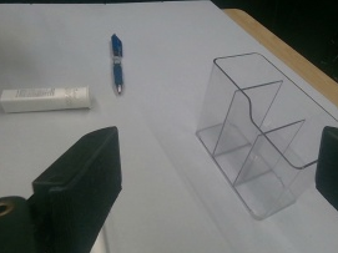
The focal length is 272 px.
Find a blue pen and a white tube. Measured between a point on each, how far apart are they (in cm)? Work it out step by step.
Blue pen: pixel (117, 59), depth ~ 39.2 cm
White tube: pixel (47, 99), depth ~ 29.7 cm
Difference in the image plane ~ 8.5 cm
Depth difference = 39.2 - 29.7 = 9.5 cm
Total distance = sqrt(difference in the image plane**2 + depth difference**2) = sqrt(8.5**2 + 9.5**2) = 12.7 cm
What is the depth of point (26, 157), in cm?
26.3
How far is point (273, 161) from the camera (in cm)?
22.0
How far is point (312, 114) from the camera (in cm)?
24.9
